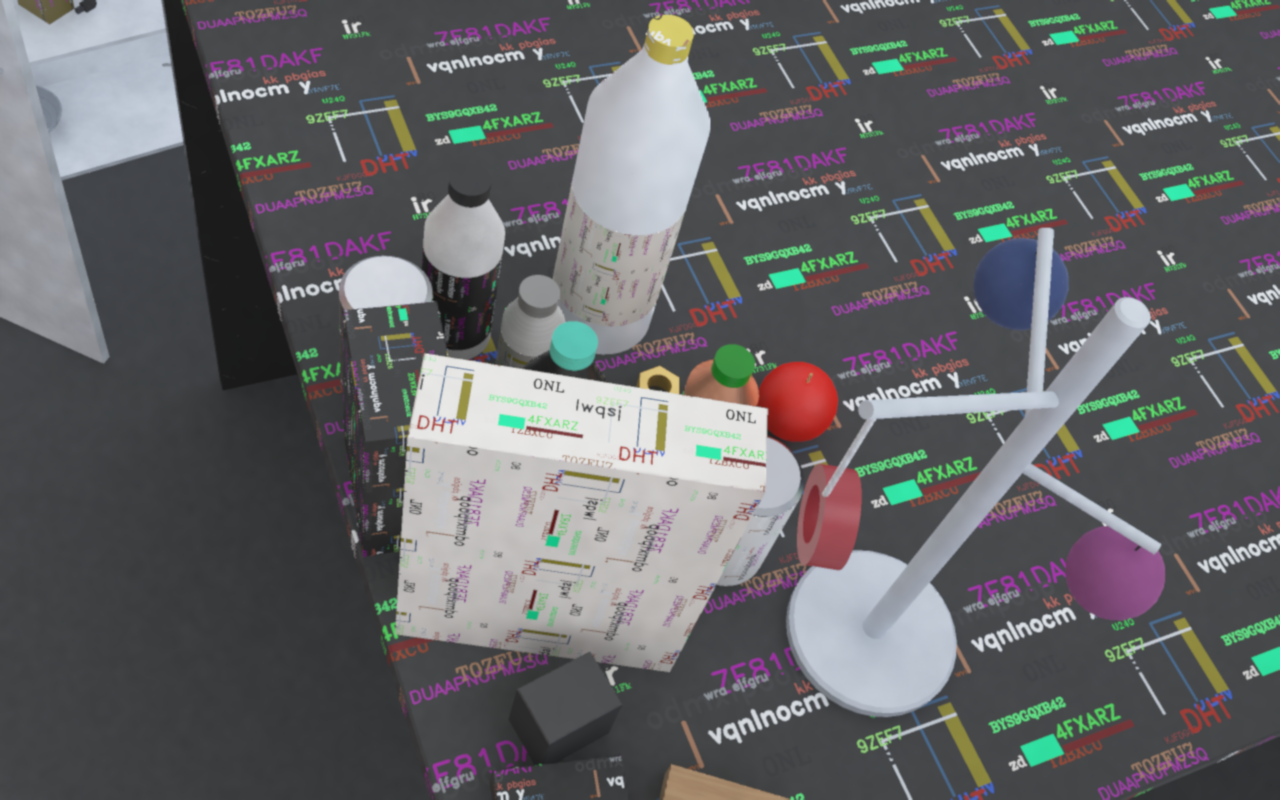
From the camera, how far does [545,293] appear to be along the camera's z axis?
970 mm

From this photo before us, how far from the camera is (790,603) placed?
3.263 ft

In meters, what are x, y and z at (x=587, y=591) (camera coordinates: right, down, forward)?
(-0.034, 0.124, 0.857)

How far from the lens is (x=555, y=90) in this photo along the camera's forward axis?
1.26m

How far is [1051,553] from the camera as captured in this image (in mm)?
1074

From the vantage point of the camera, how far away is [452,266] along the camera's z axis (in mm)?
970

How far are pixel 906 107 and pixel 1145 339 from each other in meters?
0.33

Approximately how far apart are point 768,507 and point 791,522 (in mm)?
145

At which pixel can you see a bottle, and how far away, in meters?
(631,188), 0.932 meters

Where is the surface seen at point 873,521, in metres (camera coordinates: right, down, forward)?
(0.187, 0.097, 1.060)

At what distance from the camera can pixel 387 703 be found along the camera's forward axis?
1737mm

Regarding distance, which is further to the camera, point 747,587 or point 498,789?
point 747,587

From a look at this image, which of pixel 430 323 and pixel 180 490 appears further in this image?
pixel 180 490

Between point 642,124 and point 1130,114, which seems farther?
point 1130,114

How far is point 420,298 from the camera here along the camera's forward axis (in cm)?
94.8

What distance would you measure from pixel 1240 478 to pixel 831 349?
0.37 m

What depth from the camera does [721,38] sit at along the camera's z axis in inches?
52.67

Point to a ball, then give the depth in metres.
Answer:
(1016, 283), 0.793 metres

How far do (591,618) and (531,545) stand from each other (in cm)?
10.7
